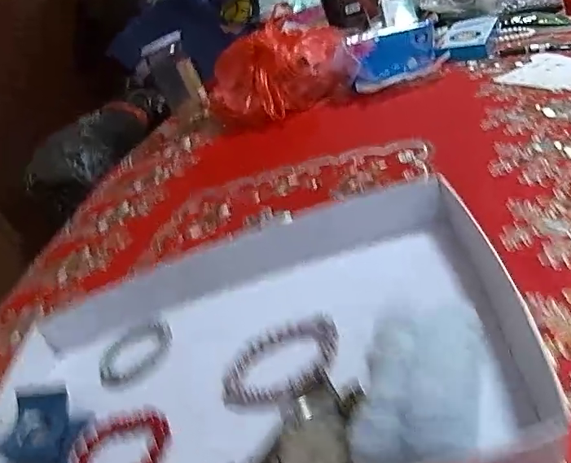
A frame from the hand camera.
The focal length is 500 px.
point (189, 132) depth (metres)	0.88
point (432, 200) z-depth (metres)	0.32
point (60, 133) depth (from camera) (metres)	1.00
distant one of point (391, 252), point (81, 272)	point (81, 272)
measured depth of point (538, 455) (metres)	0.14
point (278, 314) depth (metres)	0.31
